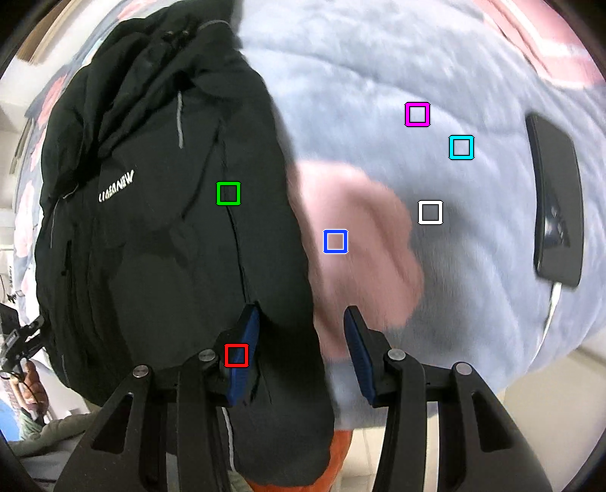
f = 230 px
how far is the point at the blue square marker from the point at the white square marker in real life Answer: approx. 6.3 cm
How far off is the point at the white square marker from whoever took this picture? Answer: approx. 12.7 cm
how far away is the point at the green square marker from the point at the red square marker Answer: approx. 10.5 cm
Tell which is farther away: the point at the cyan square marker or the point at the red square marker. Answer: the point at the cyan square marker
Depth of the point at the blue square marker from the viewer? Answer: approx. 13.9 cm
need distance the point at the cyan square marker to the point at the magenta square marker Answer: approx. 4.0 cm
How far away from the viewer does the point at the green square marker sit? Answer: approx. 14.4 cm
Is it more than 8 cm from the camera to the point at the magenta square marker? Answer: yes
